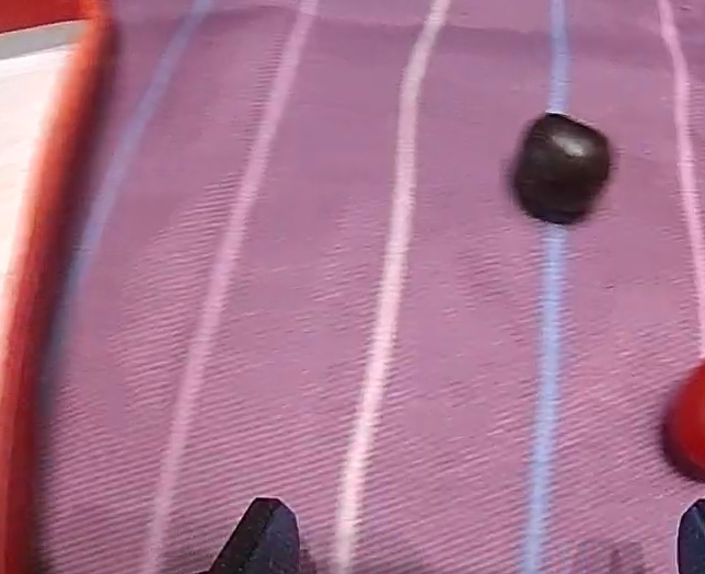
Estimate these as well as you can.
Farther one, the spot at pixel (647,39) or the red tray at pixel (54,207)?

the spot at pixel (647,39)

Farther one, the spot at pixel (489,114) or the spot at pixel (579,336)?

the spot at pixel (489,114)

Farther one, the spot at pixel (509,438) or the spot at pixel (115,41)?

the spot at pixel (115,41)

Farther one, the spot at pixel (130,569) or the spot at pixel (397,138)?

the spot at pixel (397,138)

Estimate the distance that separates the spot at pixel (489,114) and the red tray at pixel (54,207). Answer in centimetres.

13.0 cm

